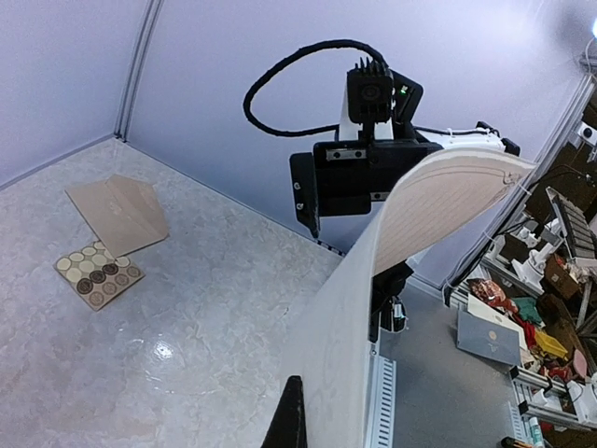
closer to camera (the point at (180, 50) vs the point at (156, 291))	point at (156, 291)
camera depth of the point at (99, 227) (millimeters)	523
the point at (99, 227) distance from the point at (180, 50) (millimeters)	483
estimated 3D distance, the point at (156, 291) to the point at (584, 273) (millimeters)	3728
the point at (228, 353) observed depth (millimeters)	456
